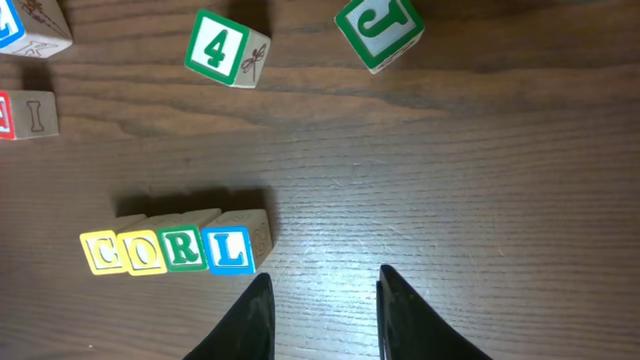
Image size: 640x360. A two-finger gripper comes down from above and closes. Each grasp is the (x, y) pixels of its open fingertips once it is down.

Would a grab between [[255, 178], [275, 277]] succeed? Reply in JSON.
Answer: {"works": false, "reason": "off_balance"}

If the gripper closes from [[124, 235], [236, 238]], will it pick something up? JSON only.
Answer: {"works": false, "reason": "too_narrow"}

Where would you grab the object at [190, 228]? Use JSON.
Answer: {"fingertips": [[167, 289], [189, 178]]}

